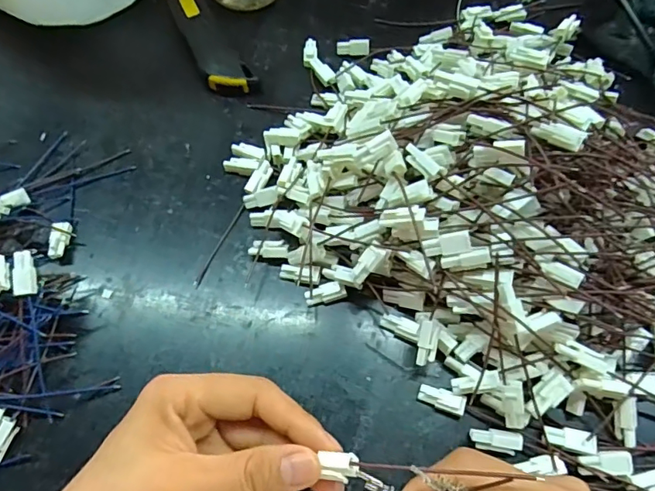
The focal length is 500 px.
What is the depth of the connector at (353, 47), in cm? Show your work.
Edges: (336, 48), (369, 47)
Actual size ≈ 2.6 cm
Size in pixels = √((369 − 336)² + (48 − 47)²) = 33 px
Distance = focal length × actual size ÷ size in pixels = 500 × 2.6 ÷ 33 = 39.4 cm
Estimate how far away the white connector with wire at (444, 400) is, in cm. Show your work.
Edges: (418, 391), (465, 408)
Actual size ≈ 2.7 cm
Size in pixels = √((465 − 418)² + (408 − 391)²) = 50 px
Distance = focal length × actual size ÷ size in pixels = 500 × 2.7 ÷ 50 = 27.0 cm
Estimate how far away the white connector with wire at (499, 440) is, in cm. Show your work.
Edges: (469, 437), (523, 445)
Actual size ≈ 2.9 cm
Size in pixels = √((523 − 469)² + (445 − 437)²) = 55 px
Distance = focal length × actual size ÷ size in pixels = 500 × 2.9 ÷ 55 = 26.4 cm
